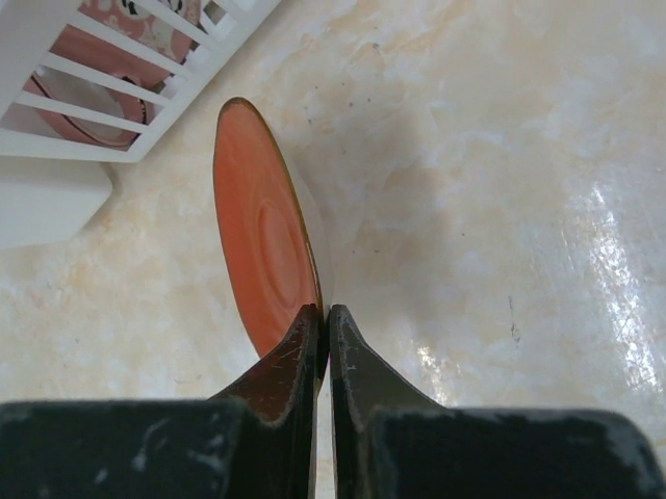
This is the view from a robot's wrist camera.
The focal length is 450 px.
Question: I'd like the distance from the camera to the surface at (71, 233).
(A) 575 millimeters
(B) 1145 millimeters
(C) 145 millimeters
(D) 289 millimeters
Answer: D

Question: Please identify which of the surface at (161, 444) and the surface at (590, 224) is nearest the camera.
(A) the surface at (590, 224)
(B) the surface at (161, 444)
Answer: B

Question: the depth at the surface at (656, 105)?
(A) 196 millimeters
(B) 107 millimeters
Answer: A

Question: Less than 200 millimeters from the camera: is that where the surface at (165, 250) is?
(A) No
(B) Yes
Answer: A

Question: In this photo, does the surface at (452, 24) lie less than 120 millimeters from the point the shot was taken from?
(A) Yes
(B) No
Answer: B

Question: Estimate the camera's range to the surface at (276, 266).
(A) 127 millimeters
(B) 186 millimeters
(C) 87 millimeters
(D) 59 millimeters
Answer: B

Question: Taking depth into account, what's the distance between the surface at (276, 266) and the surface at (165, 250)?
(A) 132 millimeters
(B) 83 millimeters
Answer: A

